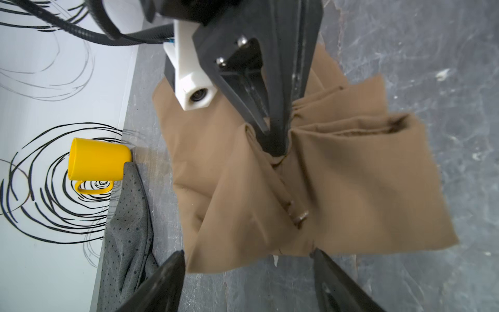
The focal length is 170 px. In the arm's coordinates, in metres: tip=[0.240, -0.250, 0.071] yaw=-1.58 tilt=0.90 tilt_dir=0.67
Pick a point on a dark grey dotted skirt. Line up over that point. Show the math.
Dark grey dotted skirt: pixel (126, 243)
Going straight down, the gripper lands at: (296, 233)
Error right in the image ≈ -0.281 m
Error up in the image ≈ -0.044 m
Image right, in the arm's axes = (cos(yaw), sin(yaw)) = (cos(-1.58), sin(-1.58)) = (-0.009, -1.000)
Image up, in the arm's axes = (-sin(yaw), cos(yaw)) = (1.000, -0.009)
Move = error right × image right + error up × image up = -0.281 × (-0.009, -1.000) + (-0.044) × (1.000, -0.009) = (-0.041, 0.281) m
Target = tip + move = (0.240, -0.250) + (-0.041, 0.281) = (0.199, 0.031) m
Length of the move = √((-0.041)² + 0.281²) = 0.284 m
Lined up already (within 0.02 m)? 0.284 ≥ 0.02, so no
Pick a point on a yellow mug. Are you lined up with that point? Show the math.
Yellow mug: pixel (97, 159)
Going straight down, the gripper lands at: (296, 233)
Error right in the image ≈ -0.370 m
Error up in the image ≈ 0.092 m
Image right, in the arm's axes = (cos(yaw), sin(yaw)) = (cos(-1.58), sin(-1.58)) = (-0.009, -1.000)
Image up, in the arm's axes = (-sin(yaw), cos(yaw)) = (1.000, -0.009)
Move = error right × image right + error up × image up = -0.370 × (-0.009, -1.000) + 0.092 × (1.000, -0.009) = (0.095, 0.369) m
Target = tip + move = (0.240, -0.250) + (0.095, 0.369) = (0.335, 0.119) m
Length of the move = √(0.095² + 0.369²) = 0.381 m
Lined up (within 0.02 m)? 0.381 ≥ 0.02, so no
